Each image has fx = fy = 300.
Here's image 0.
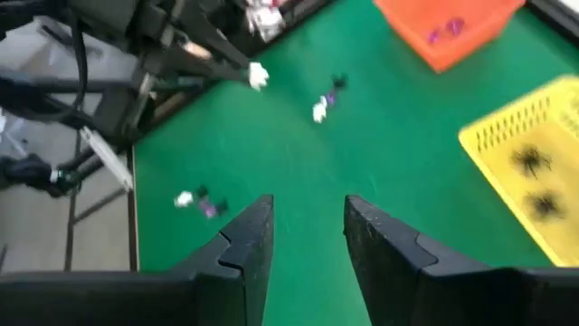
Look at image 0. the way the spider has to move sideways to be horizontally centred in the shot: left.
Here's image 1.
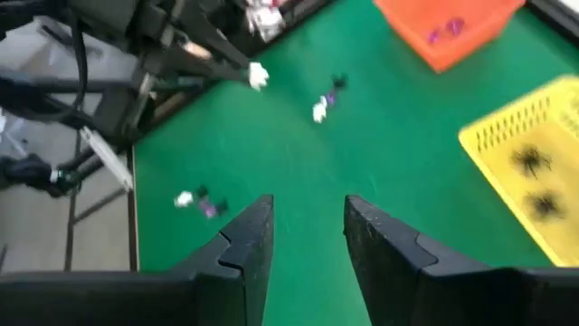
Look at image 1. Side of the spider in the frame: right.
